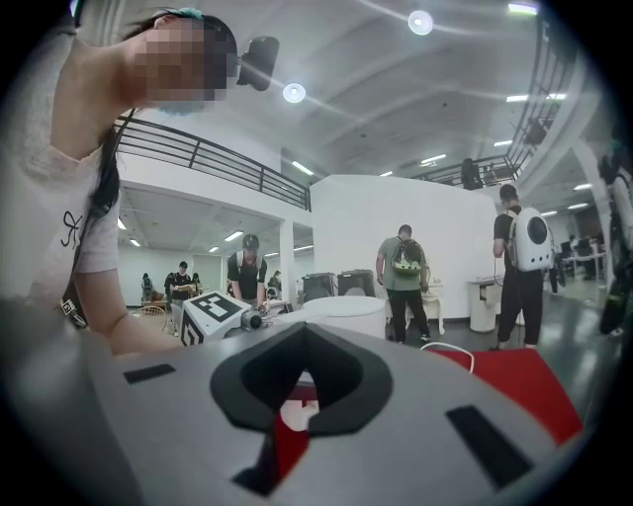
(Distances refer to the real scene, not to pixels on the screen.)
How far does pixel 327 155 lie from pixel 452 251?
4322 mm

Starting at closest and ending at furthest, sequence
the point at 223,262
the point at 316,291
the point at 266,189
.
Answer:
the point at 316,291
the point at 266,189
the point at 223,262

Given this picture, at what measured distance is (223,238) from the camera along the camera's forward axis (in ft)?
13.109

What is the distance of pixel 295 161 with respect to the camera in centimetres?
399.8

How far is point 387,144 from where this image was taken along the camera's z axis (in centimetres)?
390.0

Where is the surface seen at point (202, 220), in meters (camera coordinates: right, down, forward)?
(-2.625, -0.727, 3.031)

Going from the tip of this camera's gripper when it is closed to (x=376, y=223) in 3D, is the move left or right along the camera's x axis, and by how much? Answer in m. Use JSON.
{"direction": "right", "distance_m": 1.154}

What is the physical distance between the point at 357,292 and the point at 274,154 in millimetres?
3715

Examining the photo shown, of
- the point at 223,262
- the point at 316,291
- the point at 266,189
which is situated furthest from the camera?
the point at 223,262

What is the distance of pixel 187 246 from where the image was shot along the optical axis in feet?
12.817

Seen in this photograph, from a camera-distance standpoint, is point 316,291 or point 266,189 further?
point 266,189

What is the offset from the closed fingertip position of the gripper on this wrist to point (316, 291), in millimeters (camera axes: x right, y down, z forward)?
(59, 509, 1972)

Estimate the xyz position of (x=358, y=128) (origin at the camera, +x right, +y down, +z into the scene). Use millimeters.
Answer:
(1312, -3559, 3521)

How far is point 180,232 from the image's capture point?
3270 mm

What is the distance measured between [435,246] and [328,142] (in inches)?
158.44

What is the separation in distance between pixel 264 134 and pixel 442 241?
14.894ft

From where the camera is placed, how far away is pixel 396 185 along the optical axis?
2.376 meters

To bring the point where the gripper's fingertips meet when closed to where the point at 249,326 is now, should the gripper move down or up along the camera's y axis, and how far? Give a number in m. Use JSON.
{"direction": "down", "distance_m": 0.038}

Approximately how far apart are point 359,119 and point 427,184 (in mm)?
2872

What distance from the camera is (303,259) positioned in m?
4.354

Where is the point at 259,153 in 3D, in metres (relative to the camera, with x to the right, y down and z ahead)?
(-1.267, -2.318, 3.057)

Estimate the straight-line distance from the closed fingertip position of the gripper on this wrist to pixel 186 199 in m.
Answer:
2.784

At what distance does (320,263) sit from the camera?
3.266 m

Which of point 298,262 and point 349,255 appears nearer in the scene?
point 349,255

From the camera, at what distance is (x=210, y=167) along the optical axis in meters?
2.190

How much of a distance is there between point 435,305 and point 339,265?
1834mm
